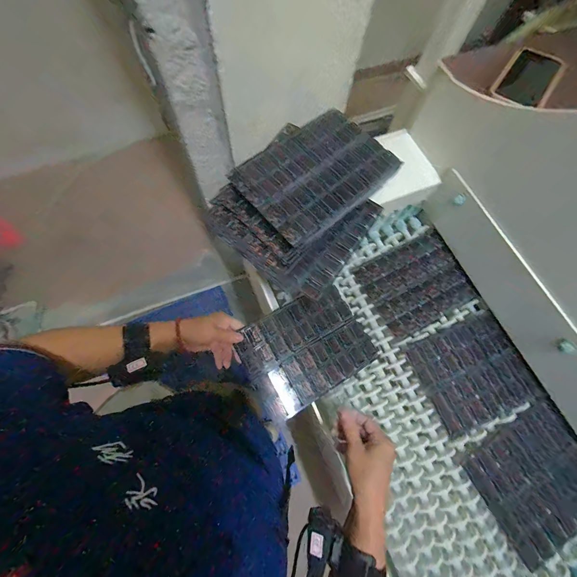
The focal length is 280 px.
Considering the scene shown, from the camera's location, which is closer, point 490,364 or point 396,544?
point 396,544

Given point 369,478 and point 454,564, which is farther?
point 454,564

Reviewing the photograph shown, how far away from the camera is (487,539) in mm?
448

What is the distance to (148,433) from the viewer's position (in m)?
0.412

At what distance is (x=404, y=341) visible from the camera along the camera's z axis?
1.786ft

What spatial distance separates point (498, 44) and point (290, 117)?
468mm

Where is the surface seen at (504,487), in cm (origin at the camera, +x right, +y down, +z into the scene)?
(36.6, 33.6, 46.6)

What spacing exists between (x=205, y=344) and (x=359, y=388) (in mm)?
291

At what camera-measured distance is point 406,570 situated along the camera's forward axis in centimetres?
42.8

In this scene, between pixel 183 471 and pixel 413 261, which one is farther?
pixel 413 261

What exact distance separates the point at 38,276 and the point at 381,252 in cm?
146.3

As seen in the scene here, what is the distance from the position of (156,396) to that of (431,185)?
0.628 meters

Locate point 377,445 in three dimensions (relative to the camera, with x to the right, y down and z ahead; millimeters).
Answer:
(123, 215, 378)

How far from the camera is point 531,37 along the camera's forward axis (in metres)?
0.562

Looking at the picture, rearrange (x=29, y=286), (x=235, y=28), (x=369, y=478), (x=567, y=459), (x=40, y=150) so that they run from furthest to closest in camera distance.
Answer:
(x=29, y=286) → (x=40, y=150) → (x=235, y=28) → (x=567, y=459) → (x=369, y=478)

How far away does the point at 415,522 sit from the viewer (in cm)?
45.0

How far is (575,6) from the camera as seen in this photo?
519 millimetres

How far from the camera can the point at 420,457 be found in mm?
477

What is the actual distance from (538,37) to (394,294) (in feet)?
1.954

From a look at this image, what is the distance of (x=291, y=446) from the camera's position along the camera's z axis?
44.1 cm

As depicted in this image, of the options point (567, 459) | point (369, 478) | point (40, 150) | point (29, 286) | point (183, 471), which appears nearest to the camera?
point (369, 478)

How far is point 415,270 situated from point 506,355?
234 millimetres

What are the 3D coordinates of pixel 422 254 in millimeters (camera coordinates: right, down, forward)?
(296, -76, 609)
